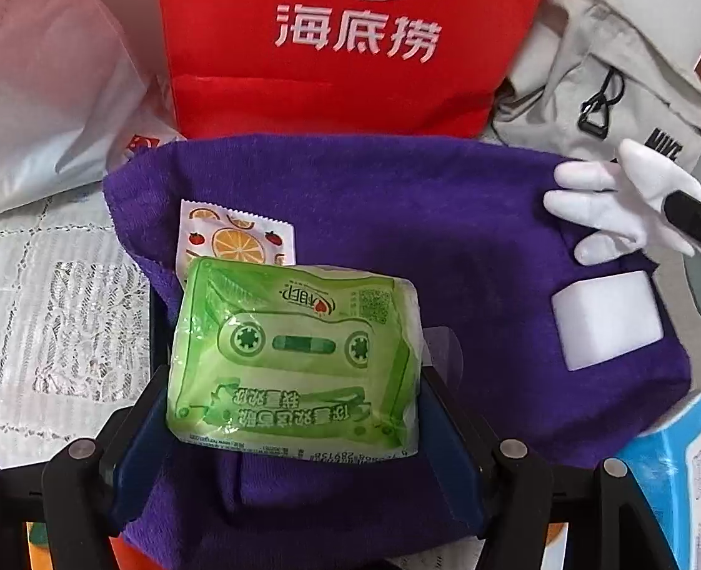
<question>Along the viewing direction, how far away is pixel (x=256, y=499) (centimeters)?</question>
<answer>14.0 cm</answer>
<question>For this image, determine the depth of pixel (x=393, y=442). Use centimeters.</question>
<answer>10.0 cm</answer>
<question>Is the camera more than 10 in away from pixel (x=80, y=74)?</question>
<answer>no</answer>
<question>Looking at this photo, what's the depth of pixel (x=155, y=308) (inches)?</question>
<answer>5.6 in</answer>
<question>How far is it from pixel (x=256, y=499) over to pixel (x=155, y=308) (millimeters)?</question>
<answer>91 mm</answer>
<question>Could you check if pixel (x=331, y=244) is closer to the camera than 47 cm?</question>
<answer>yes</answer>
